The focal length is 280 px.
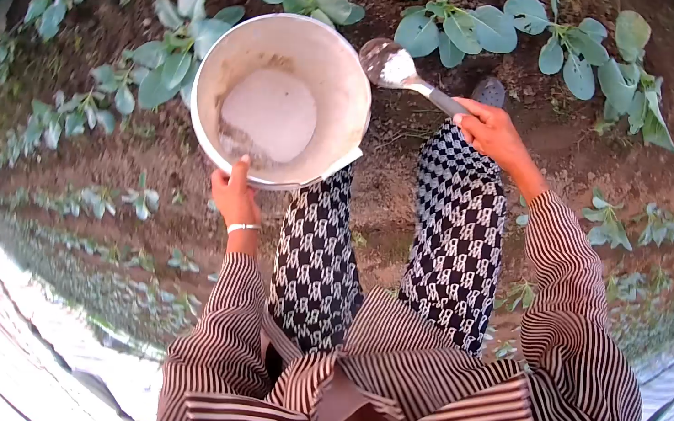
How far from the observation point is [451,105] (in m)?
0.365

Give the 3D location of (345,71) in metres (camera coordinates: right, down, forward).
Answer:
(0.017, -0.269, 0.496)

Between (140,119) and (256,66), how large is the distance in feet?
2.469

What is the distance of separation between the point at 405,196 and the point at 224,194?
0.744 meters

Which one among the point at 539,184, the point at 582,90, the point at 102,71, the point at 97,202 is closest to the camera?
the point at 539,184

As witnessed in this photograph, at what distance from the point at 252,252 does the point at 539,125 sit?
39.03 inches

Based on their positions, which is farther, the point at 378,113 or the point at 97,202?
the point at 97,202

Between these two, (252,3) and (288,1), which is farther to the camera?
(252,3)

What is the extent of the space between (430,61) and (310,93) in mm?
361

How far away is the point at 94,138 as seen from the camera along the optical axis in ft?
3.386

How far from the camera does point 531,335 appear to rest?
10.94 inches

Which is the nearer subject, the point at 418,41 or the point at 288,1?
the point at 288,1

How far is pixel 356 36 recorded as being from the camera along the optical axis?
2.171ft

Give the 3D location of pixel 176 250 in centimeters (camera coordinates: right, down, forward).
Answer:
(-104.1, 26.0, 160.2)

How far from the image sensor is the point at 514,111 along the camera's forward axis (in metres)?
0.758

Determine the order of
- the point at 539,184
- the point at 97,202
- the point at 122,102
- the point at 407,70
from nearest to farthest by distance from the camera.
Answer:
the point at 539,184 → the point at 407,70 → the point at 122,102 → the point at 97,202

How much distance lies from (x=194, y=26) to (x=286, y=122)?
0.381 meters

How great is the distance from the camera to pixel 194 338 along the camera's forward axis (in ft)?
1.019

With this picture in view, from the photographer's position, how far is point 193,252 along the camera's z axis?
5.164ft

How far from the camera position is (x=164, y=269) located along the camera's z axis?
1.845 m

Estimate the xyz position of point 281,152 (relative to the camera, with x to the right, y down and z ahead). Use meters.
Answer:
(-0.154, -0.163, 0.760)

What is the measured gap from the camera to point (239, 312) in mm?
359

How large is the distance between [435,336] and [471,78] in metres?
0.742
